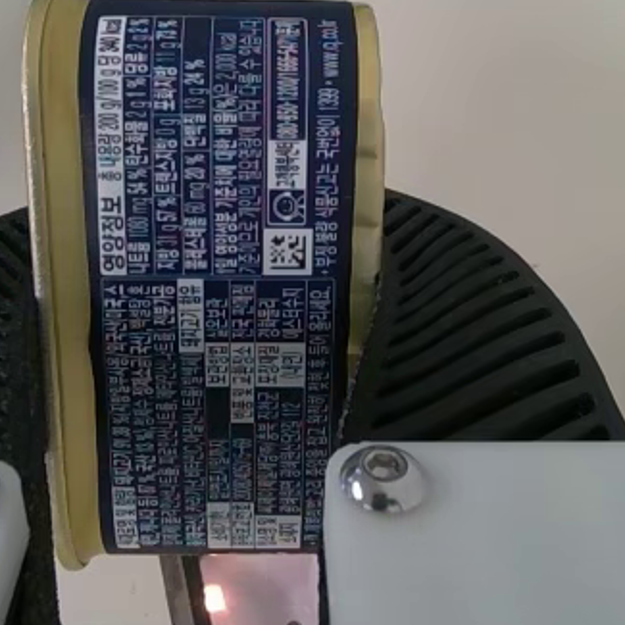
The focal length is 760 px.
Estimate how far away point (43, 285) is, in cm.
9.8
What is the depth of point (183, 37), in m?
0.096
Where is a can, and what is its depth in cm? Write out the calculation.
Location: (204, 133)
Endpoints: (35, 277), (377, 262)
Size in the image = sqrt((377 - 35)^2 + (277 - 262)^2) = 342 px
Actual size: about 4.5 cm
Depth = focal length * actual size / size in the image = 760 * 4.5 / 342 = 10.0 cm
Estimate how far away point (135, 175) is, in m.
0.097
